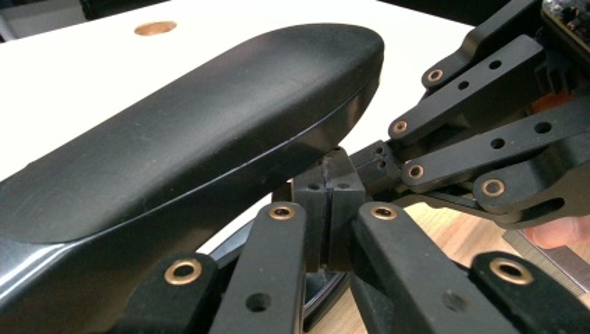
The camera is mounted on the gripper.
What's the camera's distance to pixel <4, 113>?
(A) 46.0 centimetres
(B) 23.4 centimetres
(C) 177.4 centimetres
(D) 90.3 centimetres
(B)
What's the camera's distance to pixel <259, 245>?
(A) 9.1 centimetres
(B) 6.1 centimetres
(B)
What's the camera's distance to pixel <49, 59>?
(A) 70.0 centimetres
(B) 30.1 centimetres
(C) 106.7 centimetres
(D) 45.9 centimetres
(B)
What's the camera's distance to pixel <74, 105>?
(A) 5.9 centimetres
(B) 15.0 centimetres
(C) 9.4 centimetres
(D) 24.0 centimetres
(D)
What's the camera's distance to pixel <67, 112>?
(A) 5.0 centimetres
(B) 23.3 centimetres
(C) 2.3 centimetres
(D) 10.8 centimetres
(B)
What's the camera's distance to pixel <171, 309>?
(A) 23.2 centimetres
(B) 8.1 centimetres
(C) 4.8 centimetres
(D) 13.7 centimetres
(C)
